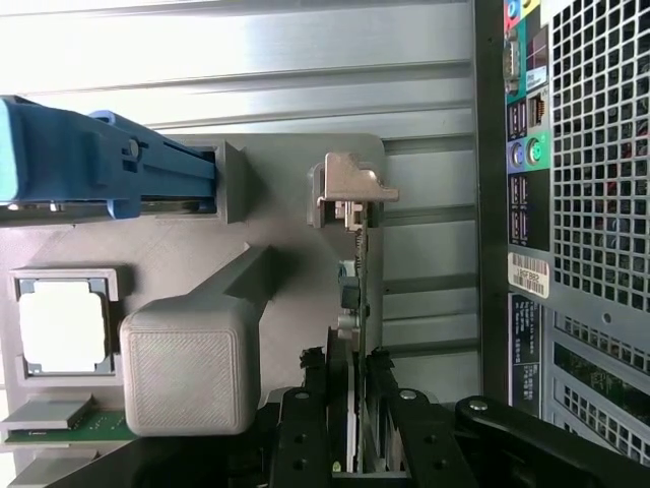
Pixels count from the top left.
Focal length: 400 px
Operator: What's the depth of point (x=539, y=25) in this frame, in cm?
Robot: Depth: 17.1 centimetres.
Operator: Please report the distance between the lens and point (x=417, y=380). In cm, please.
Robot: The depth is 24.0 centimetres.
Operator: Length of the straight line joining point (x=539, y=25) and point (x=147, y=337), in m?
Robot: Around 0.194 metres, point to point.
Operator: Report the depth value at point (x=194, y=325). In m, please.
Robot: Depth: 0.086 metres.
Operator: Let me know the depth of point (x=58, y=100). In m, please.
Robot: Roughly 0.215 metres.
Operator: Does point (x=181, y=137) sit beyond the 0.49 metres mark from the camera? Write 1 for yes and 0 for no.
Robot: 0
